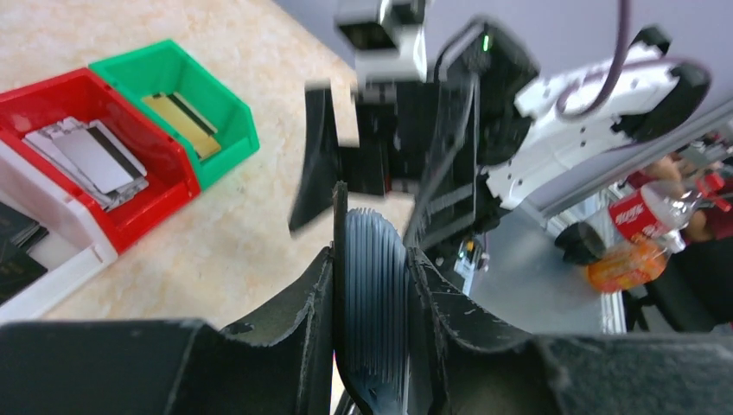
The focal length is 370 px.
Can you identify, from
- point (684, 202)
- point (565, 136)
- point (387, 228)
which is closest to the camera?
point (387, 228)

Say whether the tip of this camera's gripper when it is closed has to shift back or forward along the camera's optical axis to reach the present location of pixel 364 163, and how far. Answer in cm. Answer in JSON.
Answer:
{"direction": "forward", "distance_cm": 16.5}

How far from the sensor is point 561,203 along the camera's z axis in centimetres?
93.2

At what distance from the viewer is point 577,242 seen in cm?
86.9

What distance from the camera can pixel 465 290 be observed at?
675 mm

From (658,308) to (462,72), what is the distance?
2.39m

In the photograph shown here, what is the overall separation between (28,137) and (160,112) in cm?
14.8

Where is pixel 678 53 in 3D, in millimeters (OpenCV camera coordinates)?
(550, -278, 665)

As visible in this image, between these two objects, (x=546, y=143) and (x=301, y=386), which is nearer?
(x=301, y=386)

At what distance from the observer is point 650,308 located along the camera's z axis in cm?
243.6

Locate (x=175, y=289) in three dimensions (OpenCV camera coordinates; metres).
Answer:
(-0.227, 0.094, 0.426)

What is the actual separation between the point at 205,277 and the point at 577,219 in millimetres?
921

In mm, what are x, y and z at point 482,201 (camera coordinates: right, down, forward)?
(181, -9, 616)

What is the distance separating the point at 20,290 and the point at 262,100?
1.397ft

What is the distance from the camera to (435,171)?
9.51 inches

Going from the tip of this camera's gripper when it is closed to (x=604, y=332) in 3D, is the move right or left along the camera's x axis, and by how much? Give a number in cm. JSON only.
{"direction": "right", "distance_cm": 2.1}

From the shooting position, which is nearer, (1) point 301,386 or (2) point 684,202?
(1) point 301,386

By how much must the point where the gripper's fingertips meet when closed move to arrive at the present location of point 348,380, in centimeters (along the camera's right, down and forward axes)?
(-0.8, 3.8, -2.7)

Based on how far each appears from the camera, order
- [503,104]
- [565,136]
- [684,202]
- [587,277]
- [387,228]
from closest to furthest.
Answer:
1. [387,228]
2. [503,104]
3. [565,136]
4. [684,202]
5. [587,277]

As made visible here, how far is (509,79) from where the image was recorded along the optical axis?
31.0cm

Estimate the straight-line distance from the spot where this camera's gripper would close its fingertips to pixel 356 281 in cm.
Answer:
2.5

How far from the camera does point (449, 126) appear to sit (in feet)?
0.80

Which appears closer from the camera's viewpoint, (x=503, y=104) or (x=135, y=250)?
(x=503, y=104)

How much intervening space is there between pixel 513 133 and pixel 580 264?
663 millimetres

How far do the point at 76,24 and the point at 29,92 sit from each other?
225 millimetres

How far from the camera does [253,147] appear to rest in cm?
54.4

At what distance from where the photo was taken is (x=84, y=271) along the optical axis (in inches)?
14.09
